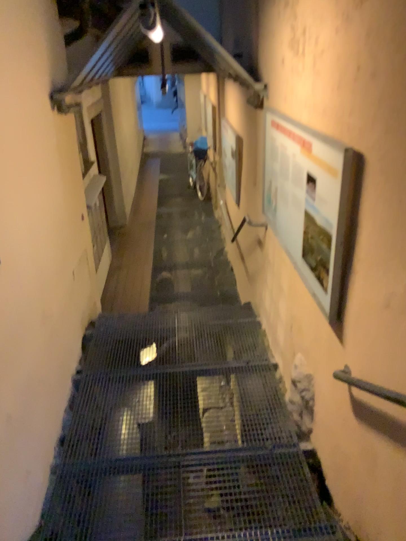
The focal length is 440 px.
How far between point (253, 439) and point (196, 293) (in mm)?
2149

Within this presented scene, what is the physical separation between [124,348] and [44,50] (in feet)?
8.33

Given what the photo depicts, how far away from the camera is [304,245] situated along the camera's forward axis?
274cm

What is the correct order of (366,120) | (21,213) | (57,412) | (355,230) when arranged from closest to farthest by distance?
1. (366,120)
2. (355,230)
3. (21,213)
4. (57,412)

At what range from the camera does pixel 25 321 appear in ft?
9.26

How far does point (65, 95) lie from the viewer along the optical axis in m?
3.81

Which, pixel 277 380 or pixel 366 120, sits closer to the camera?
pixel 366 120

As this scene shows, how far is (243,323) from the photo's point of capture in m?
4.33

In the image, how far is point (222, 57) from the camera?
13.5 feet

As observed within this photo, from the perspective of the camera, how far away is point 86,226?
186 inches

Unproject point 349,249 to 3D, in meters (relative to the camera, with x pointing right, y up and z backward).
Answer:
(0.67, 0.07, -2.03)

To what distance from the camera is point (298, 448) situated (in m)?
2.94

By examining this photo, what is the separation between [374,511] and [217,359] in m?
2.08

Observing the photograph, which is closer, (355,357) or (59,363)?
(355,357)

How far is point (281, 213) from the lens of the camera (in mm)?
3254

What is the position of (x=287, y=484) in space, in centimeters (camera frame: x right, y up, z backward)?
(52, -133, -269)

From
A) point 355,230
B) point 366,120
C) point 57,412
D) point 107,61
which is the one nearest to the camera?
point 366,120

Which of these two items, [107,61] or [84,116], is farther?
[84,116]

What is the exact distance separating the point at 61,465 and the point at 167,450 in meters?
0.69

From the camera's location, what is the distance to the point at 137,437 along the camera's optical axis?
3.10 meters

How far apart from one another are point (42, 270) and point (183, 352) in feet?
4.80

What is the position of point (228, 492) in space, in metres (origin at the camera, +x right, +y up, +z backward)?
(0.16, -1.37, -2.67)

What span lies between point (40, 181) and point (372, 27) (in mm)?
2399
